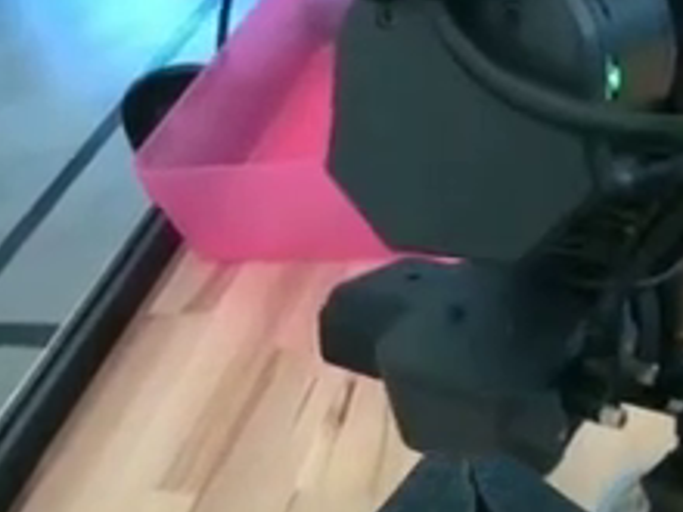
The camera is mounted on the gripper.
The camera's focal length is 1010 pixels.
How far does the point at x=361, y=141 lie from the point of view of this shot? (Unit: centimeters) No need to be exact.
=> About 22 cm.
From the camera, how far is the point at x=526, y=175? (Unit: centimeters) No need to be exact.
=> About 21 cm.
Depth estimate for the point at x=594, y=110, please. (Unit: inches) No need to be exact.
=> About 8 in.
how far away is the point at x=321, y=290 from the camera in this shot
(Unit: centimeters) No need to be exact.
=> About 53 cm.
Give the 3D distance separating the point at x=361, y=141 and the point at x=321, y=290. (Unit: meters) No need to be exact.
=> About 0.31 m.
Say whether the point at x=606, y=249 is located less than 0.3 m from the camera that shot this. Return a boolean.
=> True
